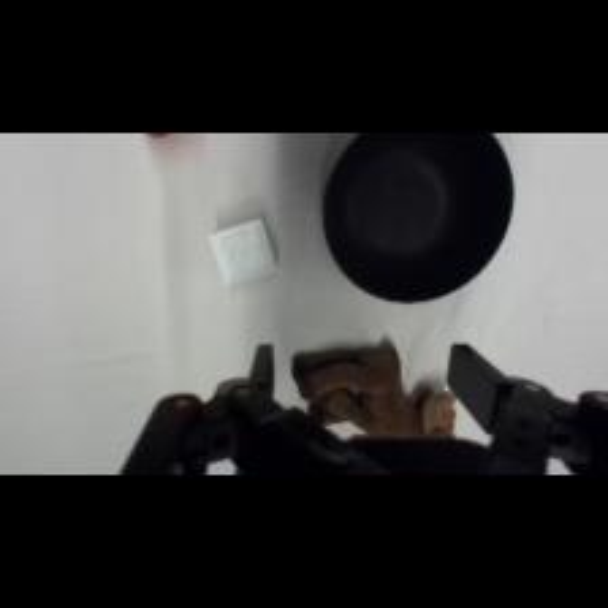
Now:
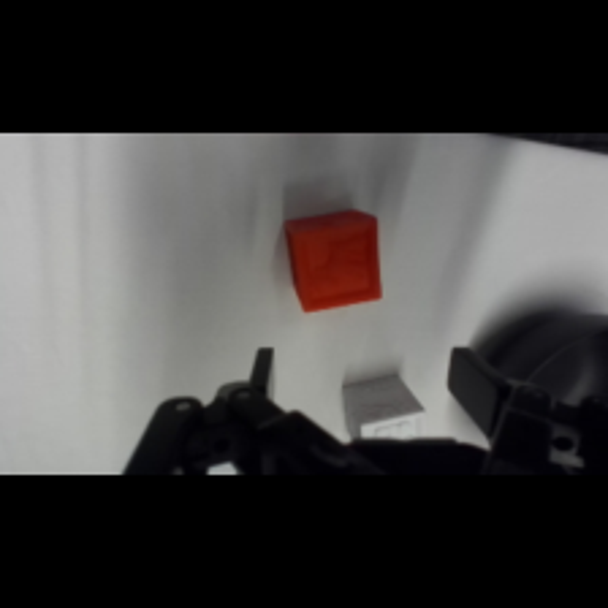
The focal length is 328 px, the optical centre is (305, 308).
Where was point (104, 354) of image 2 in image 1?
[29, 207]
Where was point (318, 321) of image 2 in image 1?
[184, 168]
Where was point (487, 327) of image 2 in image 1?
[334, 163]
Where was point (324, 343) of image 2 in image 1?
[193, 188]
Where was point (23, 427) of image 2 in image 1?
out of view
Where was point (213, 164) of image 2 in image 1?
out of view
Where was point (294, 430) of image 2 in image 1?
on the gripper
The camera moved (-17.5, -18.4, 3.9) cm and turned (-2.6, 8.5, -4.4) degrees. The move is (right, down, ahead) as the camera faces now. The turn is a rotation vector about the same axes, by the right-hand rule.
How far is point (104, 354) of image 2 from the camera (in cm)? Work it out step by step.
In image 1: (29, 207)
Lens distortion: small
Corrected for the turn = (29, 207) rotated by (2.6, -8.5, 4.4) degrees = (-62, 146)
Shift in y = 146 - 354 = -208 px
Pixels from centre = 146 - 308 = -162 px
Depth = (focal length * move down - pixels from centre * move ahead) / shift = (328 * (-18.4) - (-162) * 3.9) / (-208) = (-6035.2 - (-631.8)) / (-208) = -5403.4 / (-208) = 26.0 cm
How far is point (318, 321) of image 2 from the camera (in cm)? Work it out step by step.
In image 1: (184, 168)
Lens distortion: small
Corrected for the turn = (184, 168) rotated by (2.6, -8.5, 4.4) degrees = (135, 128)
Shift in y = 128 - 321 = -193 px
Pixels from centre = 128 - 308 = -180 px
Depth = (focal length * move down - pixels from centre * move ahead) / shift = (328 * (-18.4) - (-180) * 3.9) / (-193) = (-6035.2 - (-702)) / (-193) = -5333.2 / (-193) = 27.6 cm
